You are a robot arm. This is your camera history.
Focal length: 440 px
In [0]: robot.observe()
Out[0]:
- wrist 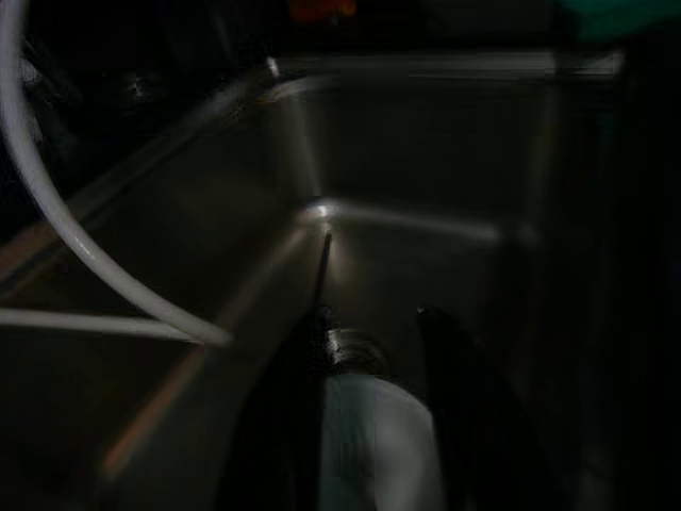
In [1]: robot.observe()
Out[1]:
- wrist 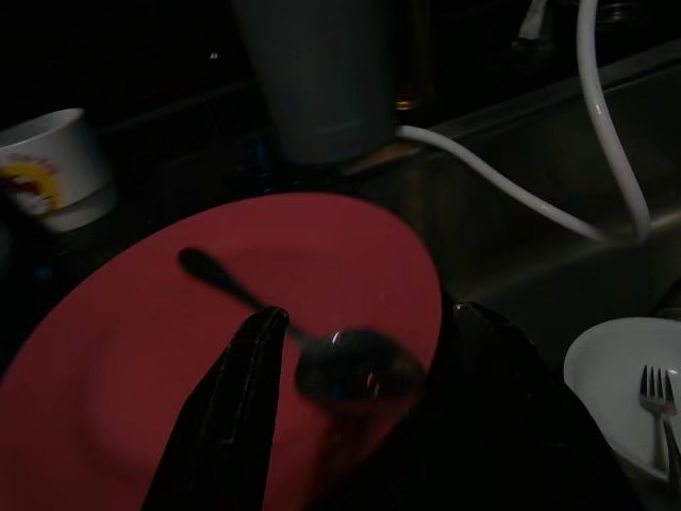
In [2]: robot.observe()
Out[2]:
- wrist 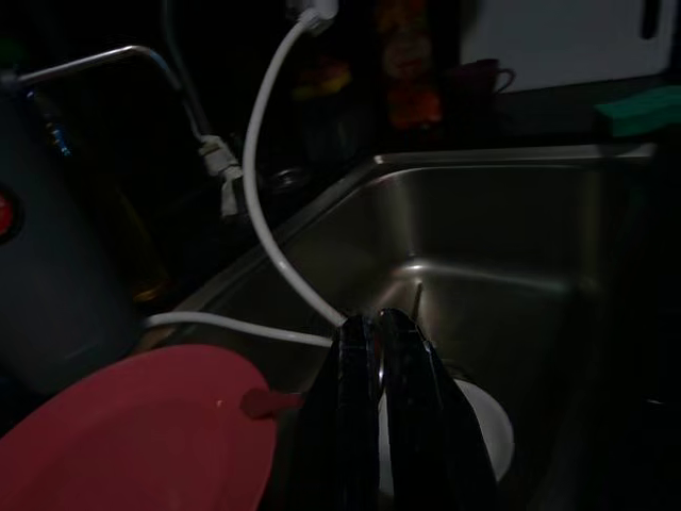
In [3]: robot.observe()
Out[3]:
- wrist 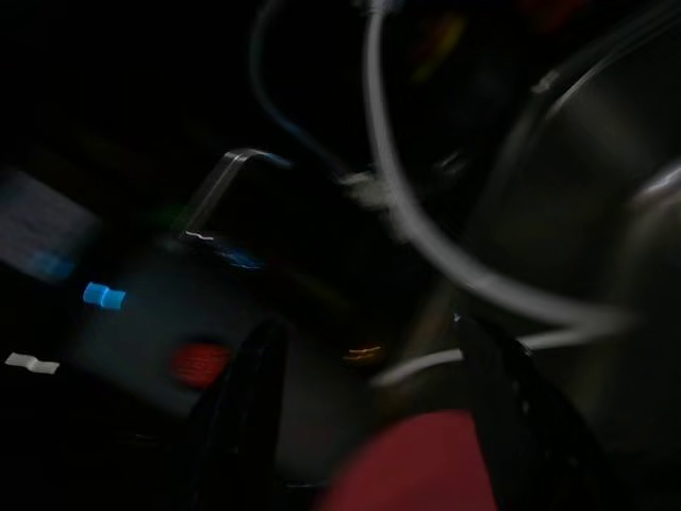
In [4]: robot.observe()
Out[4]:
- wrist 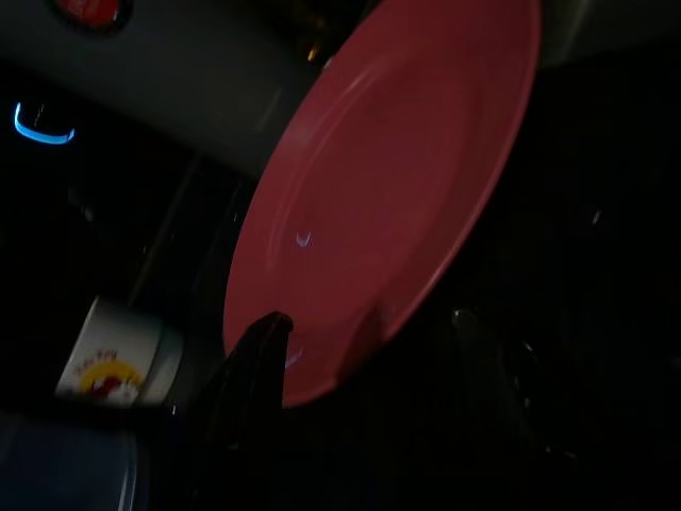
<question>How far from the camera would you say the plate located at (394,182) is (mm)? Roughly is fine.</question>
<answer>189</answer>
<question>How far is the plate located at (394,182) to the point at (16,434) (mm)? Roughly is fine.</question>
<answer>325</answer>
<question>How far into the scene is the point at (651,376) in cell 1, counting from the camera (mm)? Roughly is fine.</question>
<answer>379</answer>
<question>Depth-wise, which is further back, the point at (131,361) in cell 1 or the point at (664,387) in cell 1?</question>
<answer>point at (664,387) in cell 1</answer>
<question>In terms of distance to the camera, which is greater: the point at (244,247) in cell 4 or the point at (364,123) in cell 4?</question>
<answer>point at (244,247) in cell 4</answer>
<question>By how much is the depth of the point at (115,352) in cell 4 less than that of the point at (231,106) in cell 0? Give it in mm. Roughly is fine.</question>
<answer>113</answer>
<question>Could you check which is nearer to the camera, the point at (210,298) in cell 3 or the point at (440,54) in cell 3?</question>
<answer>point at (210,298) in cell 3</answer>
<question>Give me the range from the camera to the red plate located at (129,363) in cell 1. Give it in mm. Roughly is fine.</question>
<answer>226</answer>
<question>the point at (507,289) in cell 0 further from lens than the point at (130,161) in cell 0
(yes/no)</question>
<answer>Yes</answer>
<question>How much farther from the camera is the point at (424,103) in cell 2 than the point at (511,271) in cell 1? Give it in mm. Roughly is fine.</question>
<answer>214</answer>
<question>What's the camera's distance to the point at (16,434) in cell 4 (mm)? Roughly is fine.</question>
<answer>306</answer>
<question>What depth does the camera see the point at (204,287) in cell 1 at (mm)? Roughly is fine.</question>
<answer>264</answer>
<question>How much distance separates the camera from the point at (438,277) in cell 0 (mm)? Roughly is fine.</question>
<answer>499</answer>
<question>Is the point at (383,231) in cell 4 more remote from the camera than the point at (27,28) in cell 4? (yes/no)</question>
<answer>No</answer>
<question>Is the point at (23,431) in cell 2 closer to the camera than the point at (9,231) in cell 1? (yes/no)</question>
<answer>Yes</answer>
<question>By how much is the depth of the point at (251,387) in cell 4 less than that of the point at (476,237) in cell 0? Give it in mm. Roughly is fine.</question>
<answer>442</answer>
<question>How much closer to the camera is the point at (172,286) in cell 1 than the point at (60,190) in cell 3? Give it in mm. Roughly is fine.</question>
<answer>168</answer>
